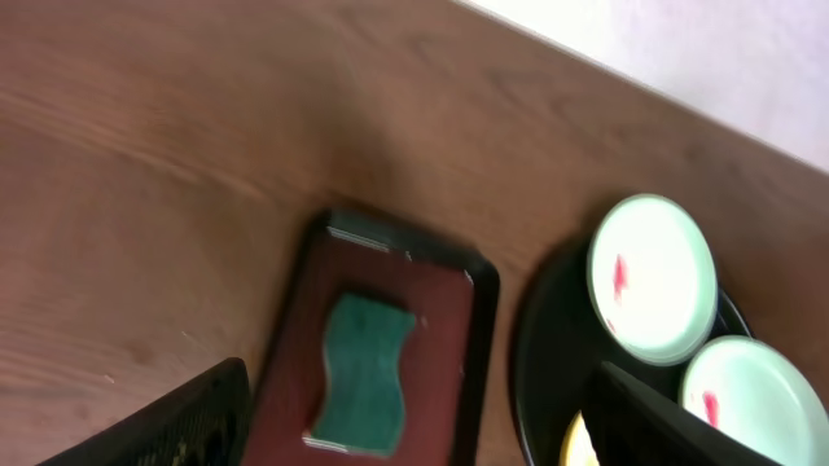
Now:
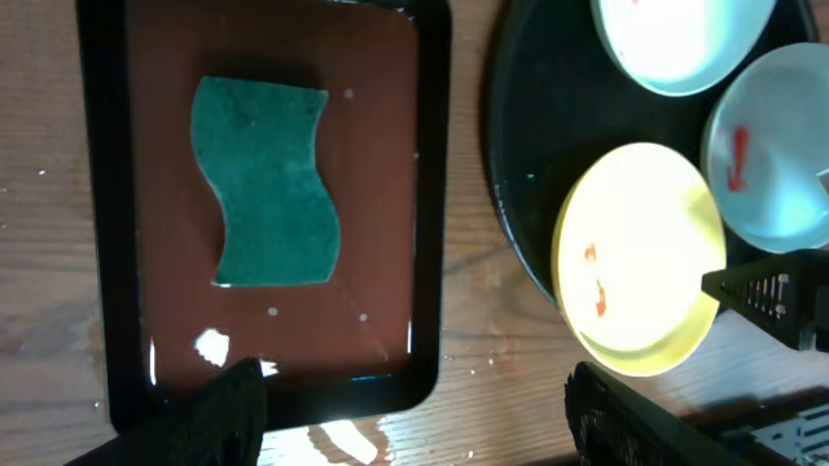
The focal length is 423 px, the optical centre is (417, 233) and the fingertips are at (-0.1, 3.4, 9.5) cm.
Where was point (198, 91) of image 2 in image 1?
[339, 300]
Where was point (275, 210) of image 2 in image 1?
[365, 392]
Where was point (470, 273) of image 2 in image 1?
out of view
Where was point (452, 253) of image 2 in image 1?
[482, 456]
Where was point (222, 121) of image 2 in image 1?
[348, 322]
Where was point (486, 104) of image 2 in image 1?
[515, 346]
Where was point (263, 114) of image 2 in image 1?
[374, 323]
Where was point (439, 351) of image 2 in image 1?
out of view
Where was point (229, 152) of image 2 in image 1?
[348, 344]
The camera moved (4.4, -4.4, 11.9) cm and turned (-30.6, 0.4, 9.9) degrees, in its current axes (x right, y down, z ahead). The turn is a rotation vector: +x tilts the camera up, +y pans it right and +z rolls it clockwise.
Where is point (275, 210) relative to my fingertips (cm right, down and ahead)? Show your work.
In image 1: (365, 392)
Lens distortion: small
Without the rotation = (365, 392) rotated by (30.6, -0.4, -9.9) degrees = (372, 166)
Parallax in x = 372 - 275 = 97 px
Pixels from centre = 372 - 417 = -45 px
Depth = (focal length * move right - pixels from centre * move ahead) / parallax = (423 * 4.4 - (-45) * 11.9) / 97 = (1861.2 - (-535.5)) / 97 = 2396.7 / 97 = 24.7 cm
Right of the camera = (x - centre x) * depth / focal length = (275 - 417) * 24.7 / 423 = -8.3 cm
Down from the camera = (y - centre y) * depth / focal length = (210 - 233) * 24.7 / 423 = -1.3 cm
Offset = (right, down, depth) - fingertips = (-8.3, -1.3, 24.7) - (-0.1, 3.4, 9.5) = (-8.2, -4.7, 15.2) cm
Between the fingers? no
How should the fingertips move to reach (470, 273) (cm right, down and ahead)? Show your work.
In image 1: out of view, so can't triangulate
Depth ≈ 32.6 cm
Right of the camera = (x - centre x) * depth / focal length = (470 - 417) * 32.6 / 423 = 4.1 cm
Down from the camera = (y - centre y) * depth / focal length = (273 - 233) * 32.6 / 423 = 3.1 cm
Offset = (right, down, depth) - fingertips = (4.1, 3.1, 32.6) - (-0.1, 3.4, 9.5) = (4.2, -0.3, 23.1) cm
Between the fingers? no
